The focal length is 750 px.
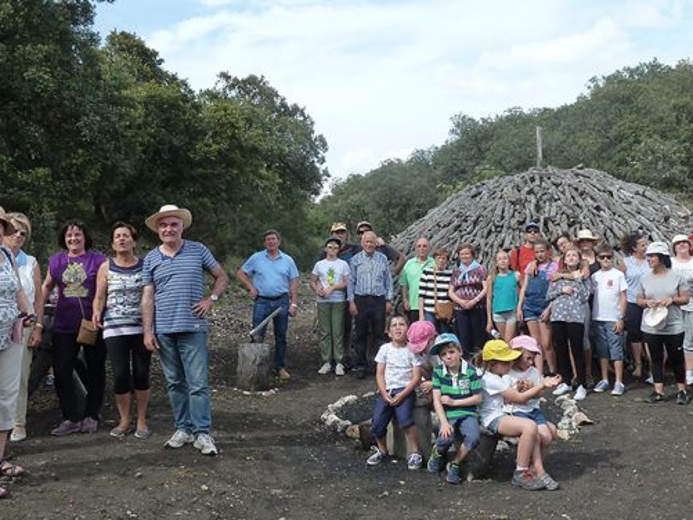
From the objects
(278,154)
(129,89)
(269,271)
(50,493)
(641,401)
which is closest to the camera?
(50,493)

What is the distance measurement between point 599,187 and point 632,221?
109cm

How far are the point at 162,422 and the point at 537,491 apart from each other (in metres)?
3.24

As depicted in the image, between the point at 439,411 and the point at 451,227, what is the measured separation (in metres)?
5.67

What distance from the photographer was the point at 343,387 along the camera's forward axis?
8.80m

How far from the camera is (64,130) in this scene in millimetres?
9459

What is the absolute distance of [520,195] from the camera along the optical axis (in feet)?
35.3

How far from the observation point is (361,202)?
151 ft

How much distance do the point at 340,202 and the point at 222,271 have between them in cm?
4200

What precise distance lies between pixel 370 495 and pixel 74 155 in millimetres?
7055

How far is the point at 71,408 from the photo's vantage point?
6.10m

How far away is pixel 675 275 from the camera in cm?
758

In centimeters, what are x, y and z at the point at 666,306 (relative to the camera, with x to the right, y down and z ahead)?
(317, 46, 743)

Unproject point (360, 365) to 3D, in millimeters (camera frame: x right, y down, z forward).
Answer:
(171, 1309, 9236)

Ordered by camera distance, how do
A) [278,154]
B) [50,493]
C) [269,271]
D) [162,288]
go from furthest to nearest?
[278,154] > [269,271] > [162,288] > [50,493]

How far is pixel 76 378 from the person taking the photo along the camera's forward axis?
6.64 m

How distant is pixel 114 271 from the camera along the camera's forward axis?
18.9 ft

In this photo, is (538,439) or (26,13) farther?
(26,13)

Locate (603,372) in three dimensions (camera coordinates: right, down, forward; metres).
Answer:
(2.80, 1.23, 8.16)

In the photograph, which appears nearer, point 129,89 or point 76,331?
point 76,331

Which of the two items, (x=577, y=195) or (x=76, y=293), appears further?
(x=577, y=195)

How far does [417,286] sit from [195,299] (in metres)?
4.04

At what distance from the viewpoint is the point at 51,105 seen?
9.08m
